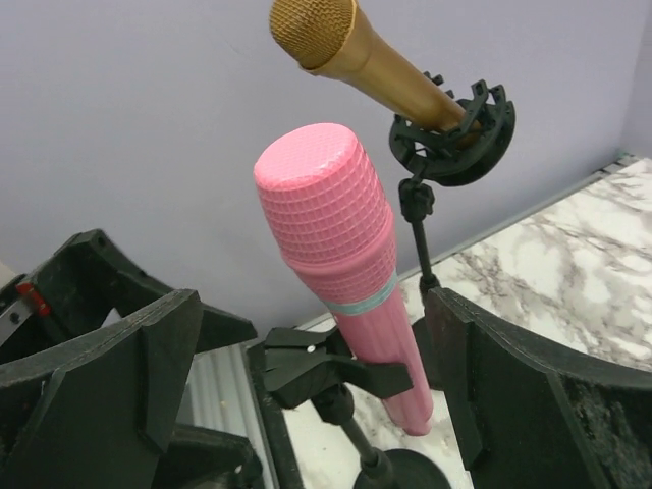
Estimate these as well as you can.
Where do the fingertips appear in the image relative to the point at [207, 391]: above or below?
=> The fingertips appear above the point at [207, 391] in the image.
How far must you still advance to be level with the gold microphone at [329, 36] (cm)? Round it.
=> Around 15 cm forward.
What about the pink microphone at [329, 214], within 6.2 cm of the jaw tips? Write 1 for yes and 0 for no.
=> 1
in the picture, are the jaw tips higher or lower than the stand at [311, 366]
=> The jaw tips are higher in the picture.
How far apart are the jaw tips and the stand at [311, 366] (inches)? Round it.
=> 3 in.
